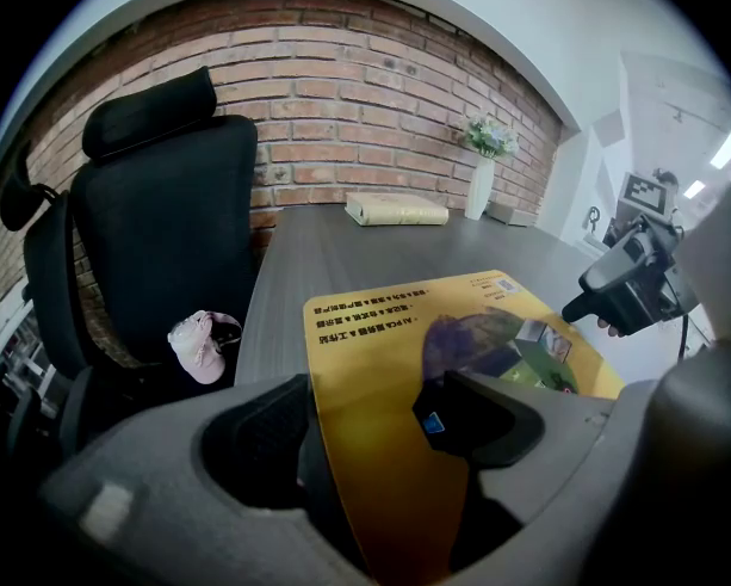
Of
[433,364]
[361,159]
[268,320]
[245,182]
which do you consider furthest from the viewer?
[361,159]

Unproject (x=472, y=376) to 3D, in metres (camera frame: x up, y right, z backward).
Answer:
(-0.037, 0.047, -0.068)

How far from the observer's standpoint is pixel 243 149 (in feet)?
0.973

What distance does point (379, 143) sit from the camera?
0.434 m

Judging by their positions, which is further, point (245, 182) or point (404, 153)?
point (404, 153)

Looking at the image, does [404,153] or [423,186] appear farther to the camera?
[423,186]

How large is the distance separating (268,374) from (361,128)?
1.935ft

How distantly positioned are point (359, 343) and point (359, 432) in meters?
0.062

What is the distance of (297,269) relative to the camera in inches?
8.42

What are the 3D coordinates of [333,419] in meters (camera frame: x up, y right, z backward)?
(-0.072, -0.019, -0.091)

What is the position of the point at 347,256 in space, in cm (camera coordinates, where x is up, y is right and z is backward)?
(5.1, -2.5, -24.6)

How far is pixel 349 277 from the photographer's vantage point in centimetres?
20.5

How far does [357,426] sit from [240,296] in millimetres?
460

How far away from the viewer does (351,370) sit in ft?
0.380

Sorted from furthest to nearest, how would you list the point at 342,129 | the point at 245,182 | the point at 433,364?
the point at 342,129, the point at 245,182, the point at 433,364

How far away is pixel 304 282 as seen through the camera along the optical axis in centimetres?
19.2

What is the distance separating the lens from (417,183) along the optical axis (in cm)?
53.9

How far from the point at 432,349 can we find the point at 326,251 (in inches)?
7.67

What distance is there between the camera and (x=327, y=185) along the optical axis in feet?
1.545

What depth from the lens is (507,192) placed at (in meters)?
0.660

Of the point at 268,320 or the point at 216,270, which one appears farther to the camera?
the point at 216,270

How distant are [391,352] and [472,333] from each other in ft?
0.256

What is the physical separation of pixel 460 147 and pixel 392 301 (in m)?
0.695
